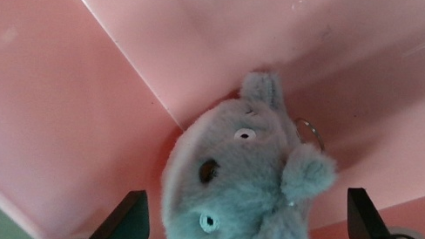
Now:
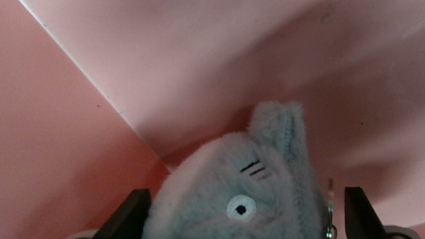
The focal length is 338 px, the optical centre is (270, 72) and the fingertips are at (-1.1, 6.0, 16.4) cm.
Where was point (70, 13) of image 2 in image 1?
[134, 30]
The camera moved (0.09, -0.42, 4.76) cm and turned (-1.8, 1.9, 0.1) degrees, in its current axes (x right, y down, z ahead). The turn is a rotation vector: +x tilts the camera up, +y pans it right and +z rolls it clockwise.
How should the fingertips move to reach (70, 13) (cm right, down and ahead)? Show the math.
Match in image 1: (134, 30)
Lens distortion: small
Corrected for the turn = (134, 30) rotated by (1.8, -1.9, -0.1) degrees = (120, 19)
Parallax in x = 120 - 70 = 50 px
Pixels from centre = 120 - 270 = -150 px
Depth = (focal length * move right - pixels from centre * move ahead) / parallax = (338 * 0.09 - (-150) * 4.76) / 50 = (30.42 - (-714)) / 50 = 744.42 / 50 = 14.9 cm
Right of the camera = (x - centre x) * depth / focal length = (70 - 270) * 14.9 / 338 = -8.8 cm
Down from the camera = (y - centre y) * depth / focal length = (13 - 72) * 14.9 / 338 = -2.6 cm
Offset = (right, down, depth) - fingertips = (-8.8, -2.6, 14.9) - (-1.1, 6.0, 16.4) = (-7.7, -8.6, -1.5) cm
If I closed now, would that point be between the fingertips? no
